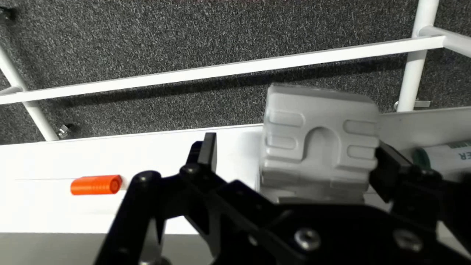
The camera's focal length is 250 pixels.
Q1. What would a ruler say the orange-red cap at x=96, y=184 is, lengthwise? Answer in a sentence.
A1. It's 4.6 cm long.

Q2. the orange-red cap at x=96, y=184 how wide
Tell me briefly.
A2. roughly 1.7 cm

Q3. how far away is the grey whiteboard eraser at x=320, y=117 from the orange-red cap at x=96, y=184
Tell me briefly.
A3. approx 20.1 cm

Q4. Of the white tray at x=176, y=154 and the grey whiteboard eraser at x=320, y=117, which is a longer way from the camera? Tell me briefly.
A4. The white tray, by depth.

